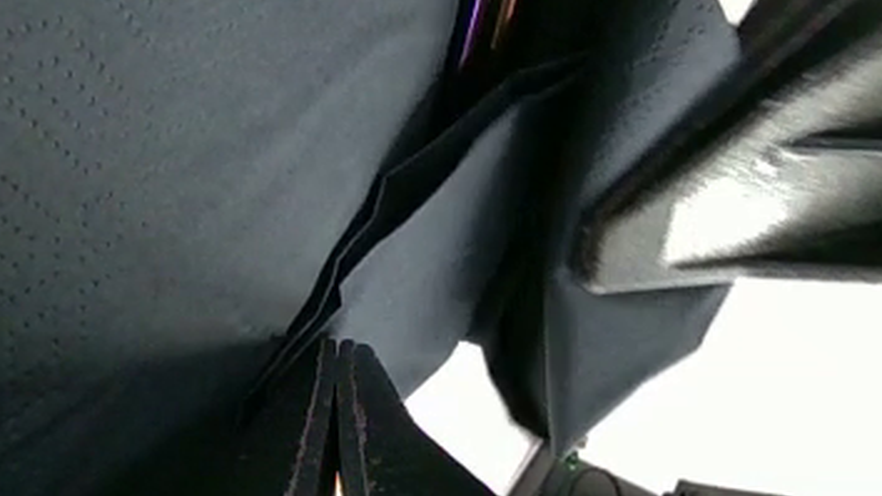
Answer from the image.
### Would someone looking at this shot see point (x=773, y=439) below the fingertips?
yes

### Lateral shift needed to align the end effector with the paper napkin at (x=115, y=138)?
1.7 centimetres left

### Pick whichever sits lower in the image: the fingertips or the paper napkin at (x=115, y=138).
the fingertips

